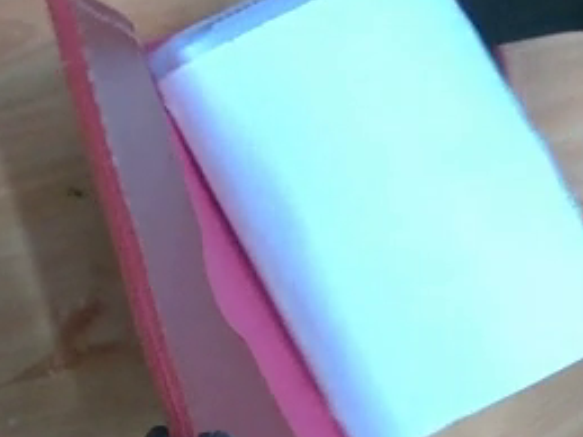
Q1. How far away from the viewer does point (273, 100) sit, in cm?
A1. 20 cm.

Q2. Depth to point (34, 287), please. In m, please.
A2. 0.19 m.

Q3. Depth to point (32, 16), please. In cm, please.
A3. 20 cm.

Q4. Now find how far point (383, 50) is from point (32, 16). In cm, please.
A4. 7 cm.

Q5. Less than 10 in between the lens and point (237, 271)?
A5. Yes.

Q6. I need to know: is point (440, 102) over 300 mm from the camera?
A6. No.

